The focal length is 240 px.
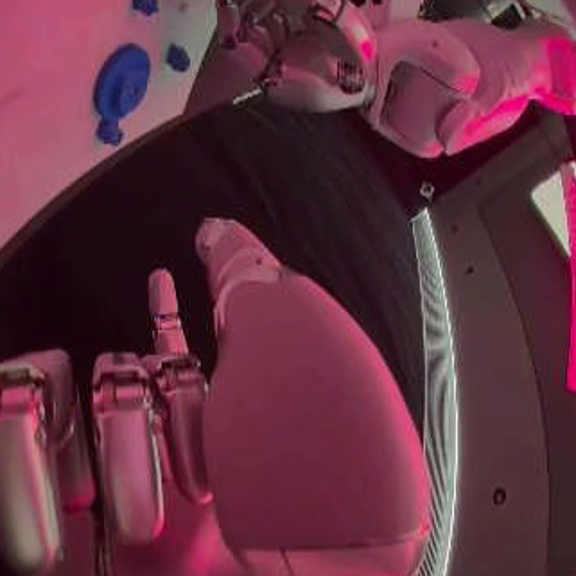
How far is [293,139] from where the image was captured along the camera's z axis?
139.1 cm

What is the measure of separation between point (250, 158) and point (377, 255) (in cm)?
91.3

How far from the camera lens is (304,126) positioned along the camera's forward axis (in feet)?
5.150

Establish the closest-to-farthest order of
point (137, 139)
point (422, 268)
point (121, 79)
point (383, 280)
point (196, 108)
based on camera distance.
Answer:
point (121, 79), point (137, 139), point (196, 108), point (383, 280), point (422, 268)

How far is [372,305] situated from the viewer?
1260 millimetres

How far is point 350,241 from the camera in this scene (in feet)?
4.406

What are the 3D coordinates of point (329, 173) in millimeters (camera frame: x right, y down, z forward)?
(278, -583, 1503)

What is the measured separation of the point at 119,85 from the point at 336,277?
1.053 m

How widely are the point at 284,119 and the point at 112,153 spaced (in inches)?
56.56

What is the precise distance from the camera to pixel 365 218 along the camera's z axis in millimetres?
1591

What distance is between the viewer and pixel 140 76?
160 millimetres

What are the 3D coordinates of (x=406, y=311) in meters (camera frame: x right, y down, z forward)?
(0.789, 0.102, 1.530)

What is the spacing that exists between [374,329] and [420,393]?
1.792ft

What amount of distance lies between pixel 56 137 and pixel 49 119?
20 millimetres

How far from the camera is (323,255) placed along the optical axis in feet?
3.687

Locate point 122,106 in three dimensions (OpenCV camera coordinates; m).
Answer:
(-0.134, -0.136, 0.159)

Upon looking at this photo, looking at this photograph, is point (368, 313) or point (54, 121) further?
point (368, 313)

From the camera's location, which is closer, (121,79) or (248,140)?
(121,79)

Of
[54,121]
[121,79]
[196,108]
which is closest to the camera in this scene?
[54,121]

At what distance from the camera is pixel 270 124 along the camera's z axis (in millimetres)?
1290

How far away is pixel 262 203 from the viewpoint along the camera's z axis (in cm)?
97.7

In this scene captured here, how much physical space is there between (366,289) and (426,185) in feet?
5.990

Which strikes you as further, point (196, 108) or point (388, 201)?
point (388, 201)
